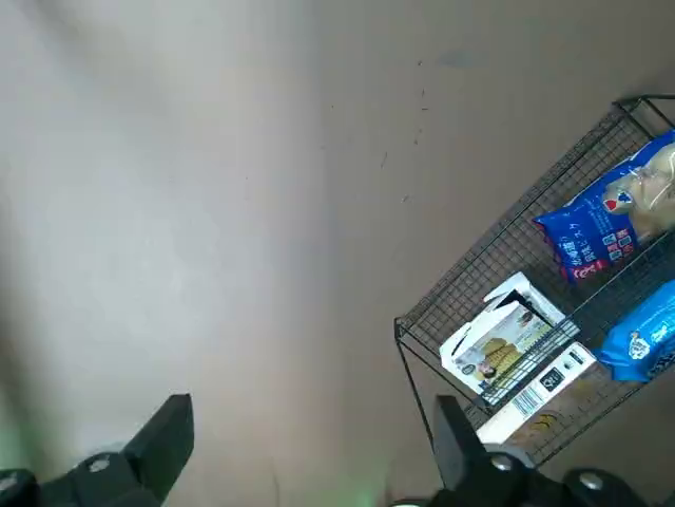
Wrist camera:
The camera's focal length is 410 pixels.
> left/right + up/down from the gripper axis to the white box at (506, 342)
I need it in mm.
222 millimetres right / 99 millimetres down
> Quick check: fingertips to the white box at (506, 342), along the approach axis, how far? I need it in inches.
14.0 inches
